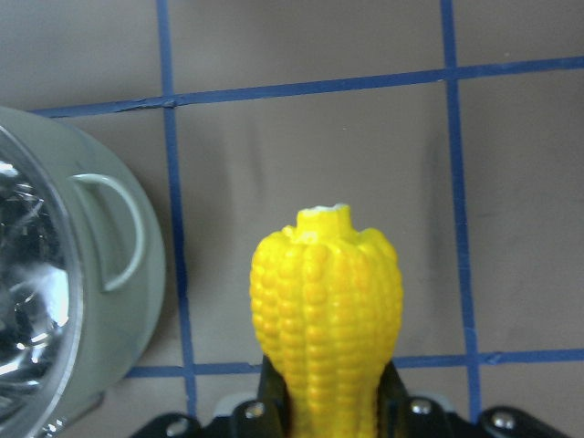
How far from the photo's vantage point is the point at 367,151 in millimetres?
354

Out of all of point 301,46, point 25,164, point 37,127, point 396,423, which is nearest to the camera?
point 396,423

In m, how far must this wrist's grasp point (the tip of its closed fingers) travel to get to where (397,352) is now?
0.216

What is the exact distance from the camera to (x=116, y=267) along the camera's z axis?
264mm

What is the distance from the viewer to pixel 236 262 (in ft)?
1.204

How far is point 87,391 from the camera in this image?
276mm

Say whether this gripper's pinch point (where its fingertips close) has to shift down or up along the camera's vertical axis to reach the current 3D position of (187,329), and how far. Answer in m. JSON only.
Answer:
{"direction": "down", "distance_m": 0.039}

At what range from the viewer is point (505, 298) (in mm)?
347

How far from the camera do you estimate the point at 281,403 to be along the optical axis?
0.435 feet

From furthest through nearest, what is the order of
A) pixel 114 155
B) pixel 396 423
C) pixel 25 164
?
1. pixel 114 155
2. pixel 25 164
3. pixel 396 423

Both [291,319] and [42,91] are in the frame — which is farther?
[42,91]

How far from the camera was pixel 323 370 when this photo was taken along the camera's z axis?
136mm

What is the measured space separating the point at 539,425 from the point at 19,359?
1.195ft

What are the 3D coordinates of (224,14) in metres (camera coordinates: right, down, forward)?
(-0.059, -0.177, 0.362)

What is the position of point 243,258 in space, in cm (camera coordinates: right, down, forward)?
(-4.3, 3.3, 36.7)

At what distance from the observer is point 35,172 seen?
24.1cm

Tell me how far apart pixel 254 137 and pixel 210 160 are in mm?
43

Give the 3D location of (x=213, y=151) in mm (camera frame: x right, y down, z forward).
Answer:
(-68, -59, 366)

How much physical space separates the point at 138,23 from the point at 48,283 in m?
0.232

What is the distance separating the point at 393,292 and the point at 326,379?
0.117 ft

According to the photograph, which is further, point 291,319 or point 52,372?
point 52,372

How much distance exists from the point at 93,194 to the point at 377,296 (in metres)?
0.198

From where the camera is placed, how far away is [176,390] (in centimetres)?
37.6

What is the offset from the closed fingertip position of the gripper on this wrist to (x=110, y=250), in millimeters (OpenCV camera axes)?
(-125, -39, 101)

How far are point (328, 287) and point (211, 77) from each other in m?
0.286

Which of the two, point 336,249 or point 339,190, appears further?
point 339,190

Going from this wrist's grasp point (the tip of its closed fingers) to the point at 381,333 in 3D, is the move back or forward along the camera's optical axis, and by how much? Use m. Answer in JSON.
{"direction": "back", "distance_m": 0.022}
